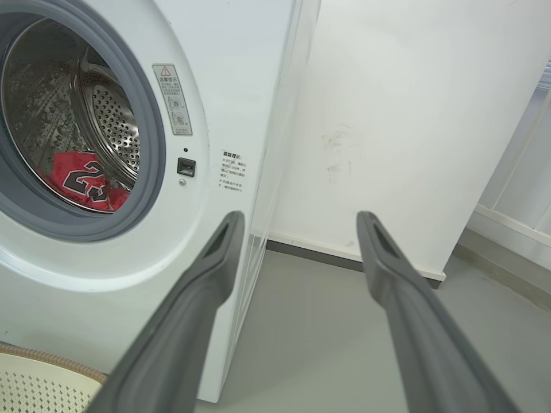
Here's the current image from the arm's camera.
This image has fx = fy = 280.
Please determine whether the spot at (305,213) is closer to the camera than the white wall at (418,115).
No.
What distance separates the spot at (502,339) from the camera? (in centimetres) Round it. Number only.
89
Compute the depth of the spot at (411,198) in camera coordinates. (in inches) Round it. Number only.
37
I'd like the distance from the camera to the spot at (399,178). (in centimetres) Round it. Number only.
93
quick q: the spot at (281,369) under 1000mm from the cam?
Yes.
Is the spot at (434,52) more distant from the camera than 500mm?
Yes.
